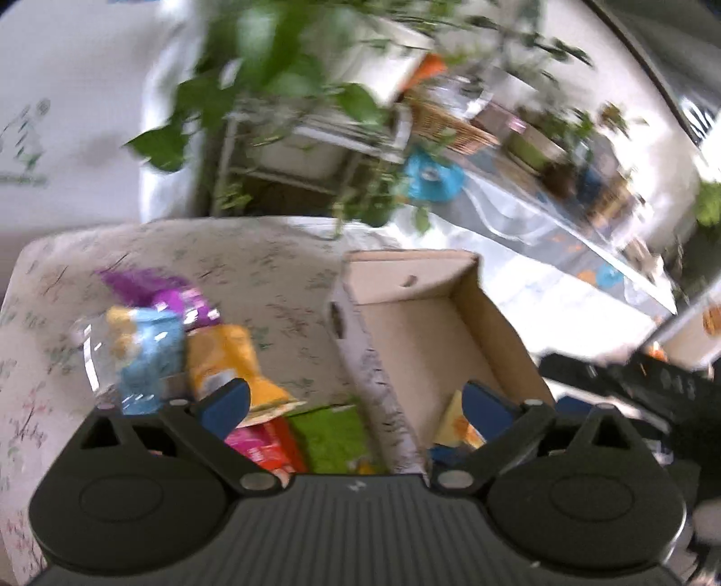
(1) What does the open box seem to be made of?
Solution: Cardboard
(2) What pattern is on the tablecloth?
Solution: It has a floral pattern on a pale background.
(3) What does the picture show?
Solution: A black gripper is over a table holding colourful packets and an open box, with leafy plants in the background.
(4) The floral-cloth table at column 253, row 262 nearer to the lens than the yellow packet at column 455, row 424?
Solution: No
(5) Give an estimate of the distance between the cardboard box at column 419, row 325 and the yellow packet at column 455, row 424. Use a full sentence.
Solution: The vector from the cardboard box at column 419, row 325 to the yellow packet at column 455, row 424 has a length of 13.0 cm.
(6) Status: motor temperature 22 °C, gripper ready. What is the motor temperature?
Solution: The motor temperature is 22 °C.
